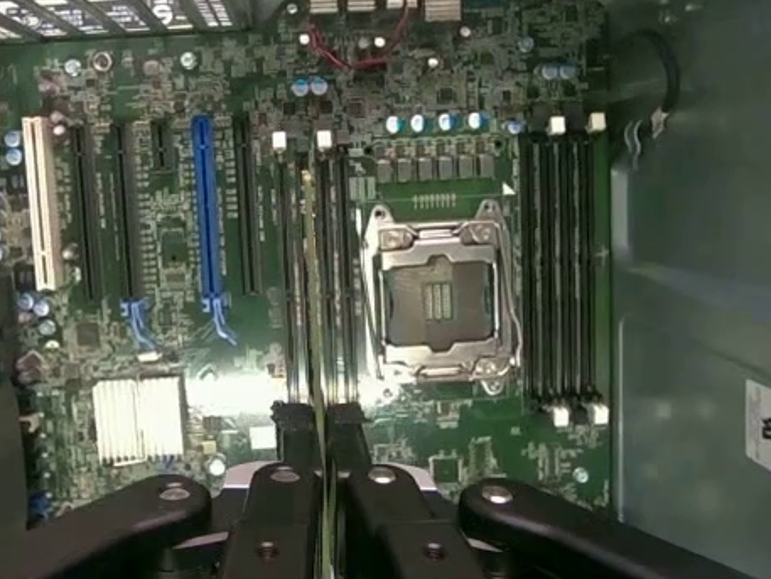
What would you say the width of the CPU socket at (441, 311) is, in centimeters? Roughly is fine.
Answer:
approx. 8 centimeters
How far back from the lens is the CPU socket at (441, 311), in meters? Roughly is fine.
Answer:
approx. 0.35 meters
